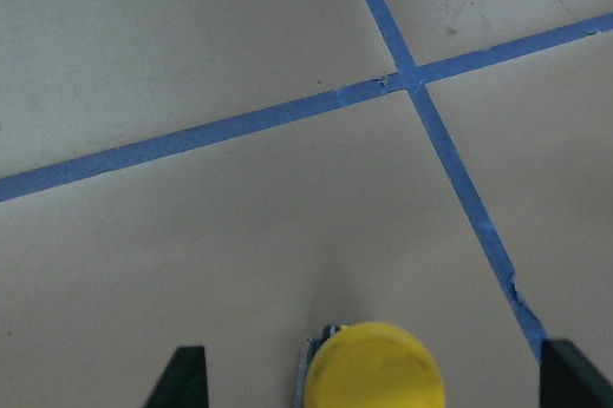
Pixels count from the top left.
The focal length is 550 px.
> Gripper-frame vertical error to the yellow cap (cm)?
down 1.6 cm
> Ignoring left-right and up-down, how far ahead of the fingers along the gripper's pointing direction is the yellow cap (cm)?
1.0 cm
